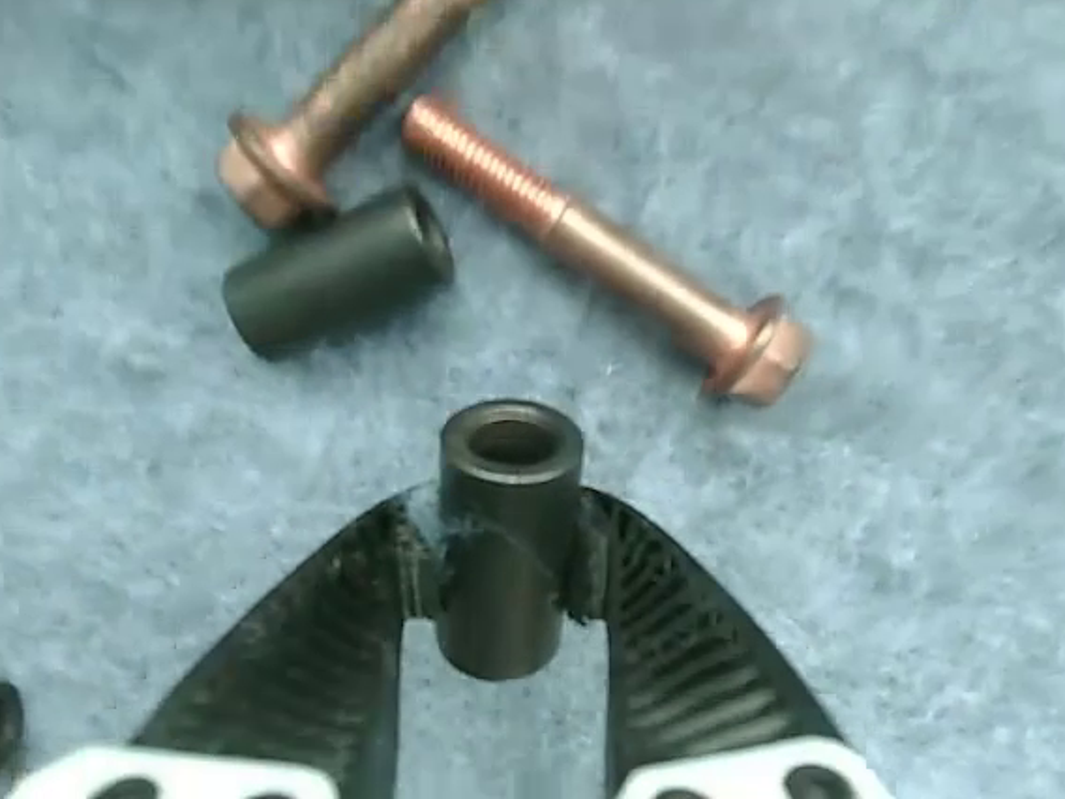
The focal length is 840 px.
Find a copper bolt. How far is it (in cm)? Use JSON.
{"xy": [754, 347], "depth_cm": 13.3}
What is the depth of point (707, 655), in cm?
9.2
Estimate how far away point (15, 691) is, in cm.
17.1
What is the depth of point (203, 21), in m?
0.136
